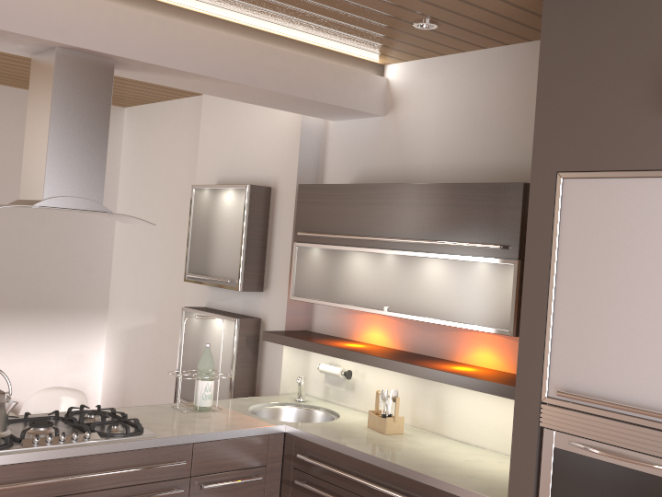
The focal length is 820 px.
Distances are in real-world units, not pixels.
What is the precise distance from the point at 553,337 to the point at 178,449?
5.37 feet

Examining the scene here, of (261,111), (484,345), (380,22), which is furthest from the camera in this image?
(261,111)

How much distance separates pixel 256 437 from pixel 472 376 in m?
1.02

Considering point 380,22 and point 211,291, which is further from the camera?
point 211,291

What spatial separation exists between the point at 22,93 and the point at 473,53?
3.59m

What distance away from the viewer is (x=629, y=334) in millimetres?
2509

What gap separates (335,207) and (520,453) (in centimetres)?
162

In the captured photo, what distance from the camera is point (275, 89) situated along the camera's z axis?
12.2 ft

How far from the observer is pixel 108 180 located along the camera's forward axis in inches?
250

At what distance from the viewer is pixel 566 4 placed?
272 centimetres

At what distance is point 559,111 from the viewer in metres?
2.72

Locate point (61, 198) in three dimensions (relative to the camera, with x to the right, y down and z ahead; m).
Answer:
(-1.05, -0.20, 3.17)

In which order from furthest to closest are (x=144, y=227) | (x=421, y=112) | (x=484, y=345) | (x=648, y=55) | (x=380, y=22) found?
(x=144, y=227)
(x=421, y=112)
(x=484, y=345)
(x=380, y=22)
(x=648, y=55)

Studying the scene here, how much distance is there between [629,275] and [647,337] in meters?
0.19

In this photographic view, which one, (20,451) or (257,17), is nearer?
(20,451)

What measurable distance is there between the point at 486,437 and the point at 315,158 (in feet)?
5.93

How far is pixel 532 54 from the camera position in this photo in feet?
11.6

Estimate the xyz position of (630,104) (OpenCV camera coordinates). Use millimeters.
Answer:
(930, -448, 2532)

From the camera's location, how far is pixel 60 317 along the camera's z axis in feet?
20.2

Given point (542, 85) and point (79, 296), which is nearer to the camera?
point (542, 85)

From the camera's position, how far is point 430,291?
3496 millimetres

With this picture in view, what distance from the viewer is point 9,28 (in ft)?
9.62

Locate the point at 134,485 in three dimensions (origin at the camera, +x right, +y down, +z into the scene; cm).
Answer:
(-79, 95, 330)
